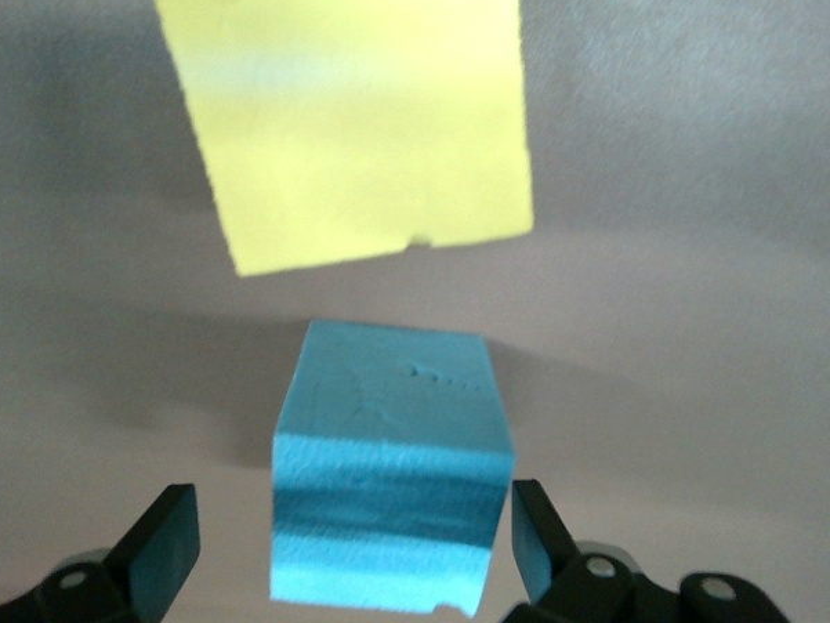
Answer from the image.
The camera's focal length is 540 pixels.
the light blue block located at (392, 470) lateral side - Right
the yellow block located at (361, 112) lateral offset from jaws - Right 2mm
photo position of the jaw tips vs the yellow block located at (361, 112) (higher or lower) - Lower
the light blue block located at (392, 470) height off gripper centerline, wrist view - Up 19mm
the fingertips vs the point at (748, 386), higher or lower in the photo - Lower
